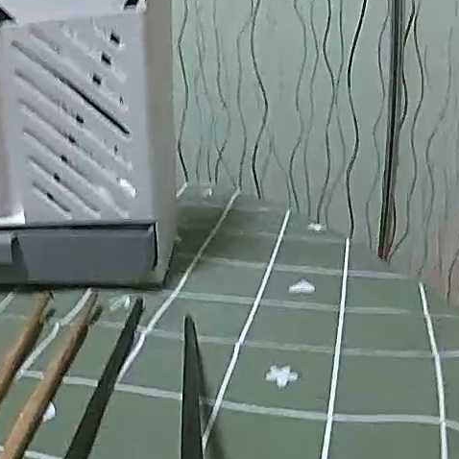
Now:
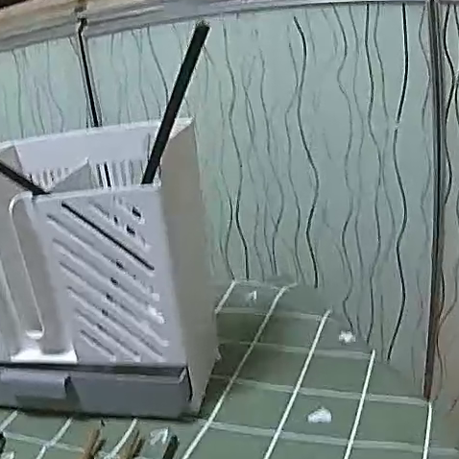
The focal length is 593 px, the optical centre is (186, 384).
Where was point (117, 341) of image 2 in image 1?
[76, 195]
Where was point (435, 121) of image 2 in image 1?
[392, 49]
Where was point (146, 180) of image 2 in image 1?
[129, 4]
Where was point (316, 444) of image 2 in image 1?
[303, 310]
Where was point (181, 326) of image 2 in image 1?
[151, 179]
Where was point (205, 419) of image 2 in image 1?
[170, 289]
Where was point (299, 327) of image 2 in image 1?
[263, 218]
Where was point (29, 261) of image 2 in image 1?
out of view
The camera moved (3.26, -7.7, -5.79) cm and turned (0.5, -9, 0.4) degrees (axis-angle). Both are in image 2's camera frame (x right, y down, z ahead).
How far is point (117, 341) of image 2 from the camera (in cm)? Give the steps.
Match in image 1: (76, 195)
Lens distortion: too large to triangulate
Depth: about 38.9 cm
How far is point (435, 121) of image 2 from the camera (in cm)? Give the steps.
Match in image 1: (392, 49)
Lens distortion: too large to triangulate
Depth: about 56.8 cm
